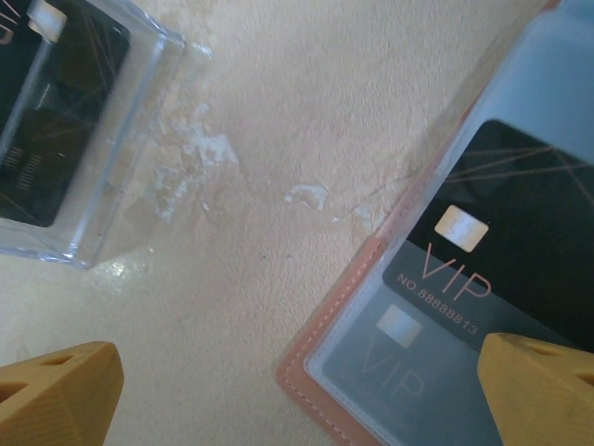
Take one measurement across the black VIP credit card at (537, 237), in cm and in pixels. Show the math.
Physical span ≈ 5.6 cm
Edge pixels: (468, 343), (586, 163)
Apparent span = √((586 − 468)² + (343 − 163)²) = 215 px
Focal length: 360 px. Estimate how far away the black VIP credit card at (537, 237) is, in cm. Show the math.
Depth = focal length × physical span ÷ apparent span = 360 × 5.6 ÷ 215 = 9.4 cm
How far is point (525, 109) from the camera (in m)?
0.100
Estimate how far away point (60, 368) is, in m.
0.076
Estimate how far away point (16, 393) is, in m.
0.067
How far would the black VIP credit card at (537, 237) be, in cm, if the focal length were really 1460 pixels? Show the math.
Depth = focal length × physical span ÷ apparent span = 1460 × 5.6 ÷ 215 = 38.0 cm
